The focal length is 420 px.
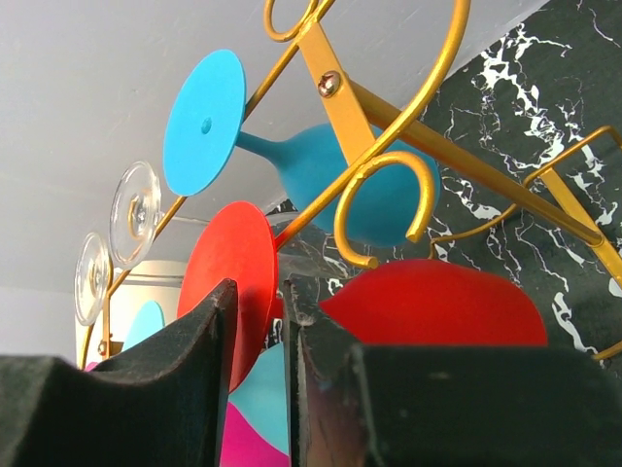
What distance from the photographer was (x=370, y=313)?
18.6cm

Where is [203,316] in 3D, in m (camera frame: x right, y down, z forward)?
(-0.027, 0.021, 0.103)

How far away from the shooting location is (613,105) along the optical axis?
1.265ft

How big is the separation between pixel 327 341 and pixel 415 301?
112mm

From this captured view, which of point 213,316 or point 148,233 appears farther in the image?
point 148,233

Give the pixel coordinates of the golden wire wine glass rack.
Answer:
(450, 156)

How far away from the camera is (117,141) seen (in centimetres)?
53.1

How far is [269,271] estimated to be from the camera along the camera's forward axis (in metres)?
0.14

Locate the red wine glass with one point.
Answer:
(440,302)

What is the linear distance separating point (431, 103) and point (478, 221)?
163 mm

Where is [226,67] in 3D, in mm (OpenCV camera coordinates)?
(-41, -80, 200)

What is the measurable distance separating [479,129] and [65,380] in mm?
497

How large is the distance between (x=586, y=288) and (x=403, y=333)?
275 mm

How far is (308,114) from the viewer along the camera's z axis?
1.801 feet

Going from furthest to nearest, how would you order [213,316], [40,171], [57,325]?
[57,325] > [40,171] > [213,316]

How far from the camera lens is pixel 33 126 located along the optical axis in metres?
0.48

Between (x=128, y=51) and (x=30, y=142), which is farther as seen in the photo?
(x=30, y=142)

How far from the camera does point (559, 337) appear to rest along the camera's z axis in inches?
15.05

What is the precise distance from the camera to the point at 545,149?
16.51 inches
